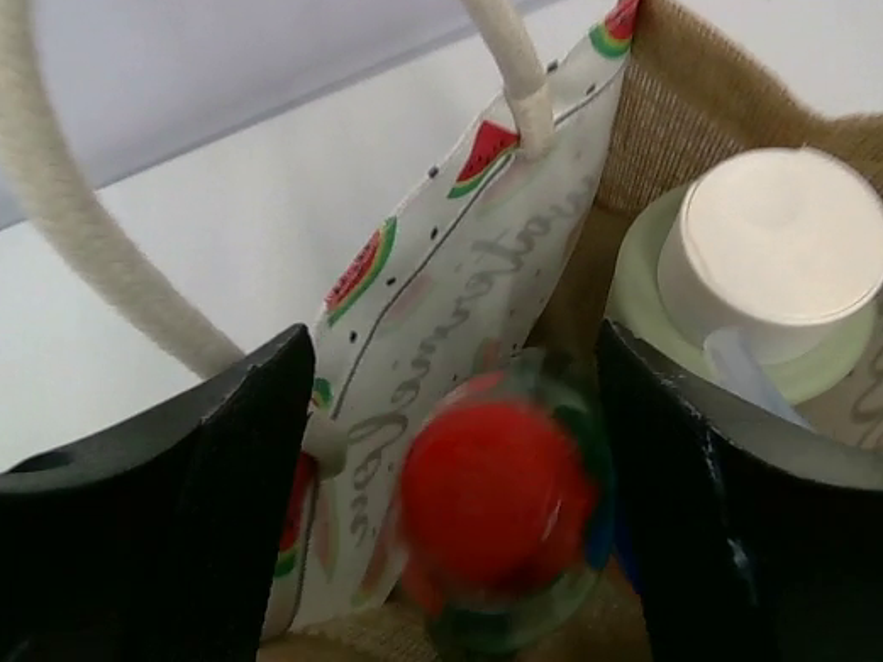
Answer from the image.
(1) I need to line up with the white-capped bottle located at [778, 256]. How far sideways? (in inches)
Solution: right by 2.8 inches
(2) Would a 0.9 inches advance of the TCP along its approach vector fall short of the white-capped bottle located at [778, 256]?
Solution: no
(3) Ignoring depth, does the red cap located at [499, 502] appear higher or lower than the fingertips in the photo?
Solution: lower
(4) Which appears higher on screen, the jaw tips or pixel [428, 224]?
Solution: pixel [428, 224]
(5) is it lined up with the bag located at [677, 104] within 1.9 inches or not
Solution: no
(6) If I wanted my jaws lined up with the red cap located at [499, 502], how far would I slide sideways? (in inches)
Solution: right by 0.3 inches
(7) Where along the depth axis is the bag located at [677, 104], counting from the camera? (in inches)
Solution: approx. 8.2 inches
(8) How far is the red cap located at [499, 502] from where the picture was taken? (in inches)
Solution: approx. 4.7 inches
